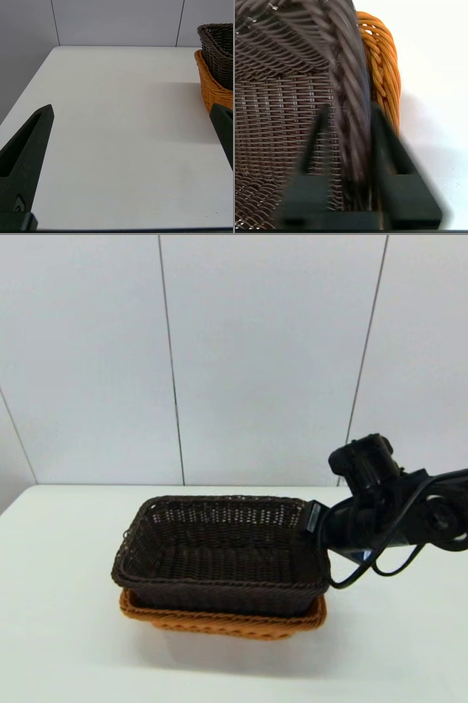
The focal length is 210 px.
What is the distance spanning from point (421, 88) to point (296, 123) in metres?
0.154

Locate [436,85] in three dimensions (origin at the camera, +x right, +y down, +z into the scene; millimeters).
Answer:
(98, -36, 260)

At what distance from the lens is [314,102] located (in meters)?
0.243

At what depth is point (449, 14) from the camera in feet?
0.819

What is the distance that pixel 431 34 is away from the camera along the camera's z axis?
0.254 m

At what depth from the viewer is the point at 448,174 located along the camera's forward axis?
268mm

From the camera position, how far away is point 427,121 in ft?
0.873

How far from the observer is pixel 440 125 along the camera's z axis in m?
0.264

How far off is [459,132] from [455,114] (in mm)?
22

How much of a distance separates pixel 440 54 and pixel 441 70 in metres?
0.018

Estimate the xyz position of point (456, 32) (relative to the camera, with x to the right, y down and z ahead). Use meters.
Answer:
(0.116, -0.093, 0.251)

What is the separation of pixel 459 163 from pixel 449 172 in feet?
0.049

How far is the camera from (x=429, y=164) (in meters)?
0.271

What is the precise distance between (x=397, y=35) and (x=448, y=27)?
0.178ft

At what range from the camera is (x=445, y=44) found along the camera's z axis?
25.4 centimetres

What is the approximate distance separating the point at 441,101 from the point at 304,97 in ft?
0.523

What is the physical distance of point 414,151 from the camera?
0.272 m

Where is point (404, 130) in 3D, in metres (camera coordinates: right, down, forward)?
(0.063, 0.018, 0.272)
